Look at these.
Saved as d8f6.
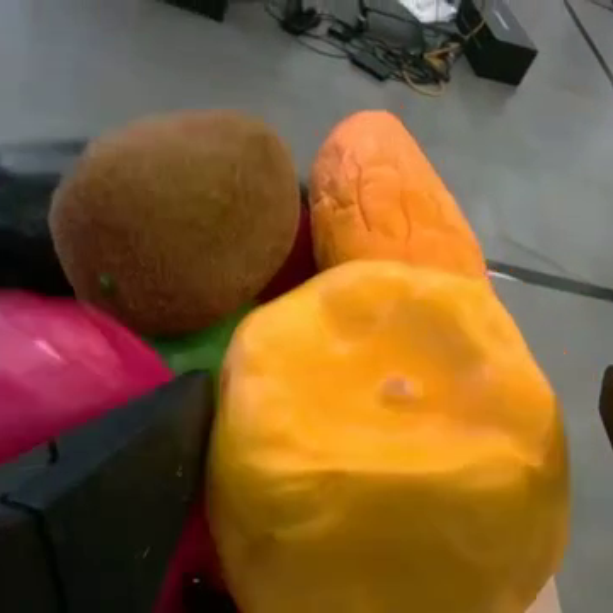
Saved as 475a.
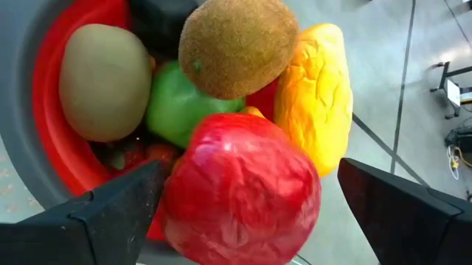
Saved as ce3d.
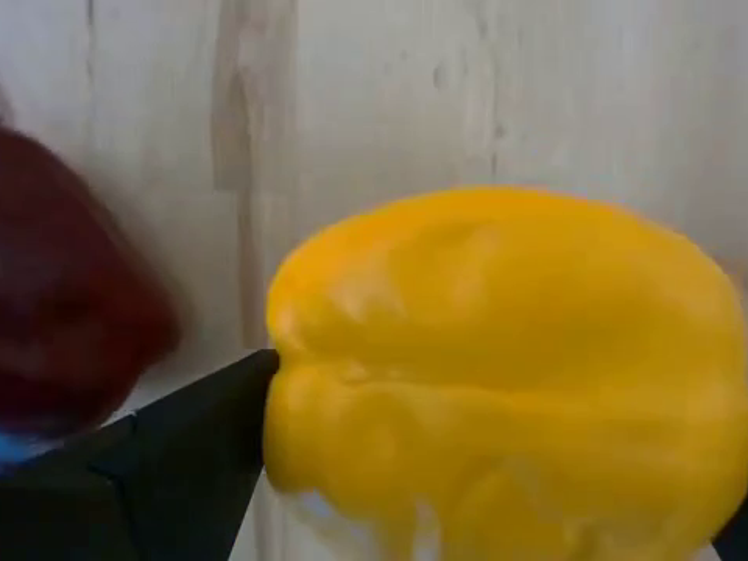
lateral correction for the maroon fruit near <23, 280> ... Left.
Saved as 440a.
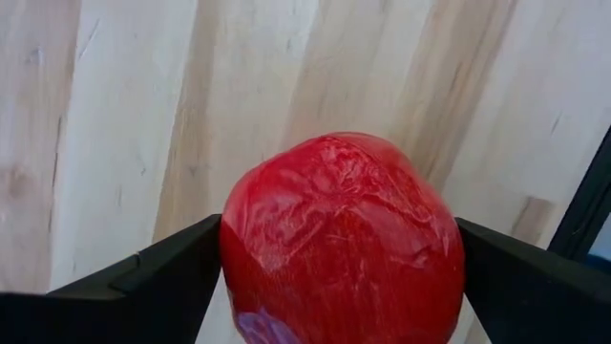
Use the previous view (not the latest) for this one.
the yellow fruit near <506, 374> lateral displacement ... Right by 0.2 centimetres.
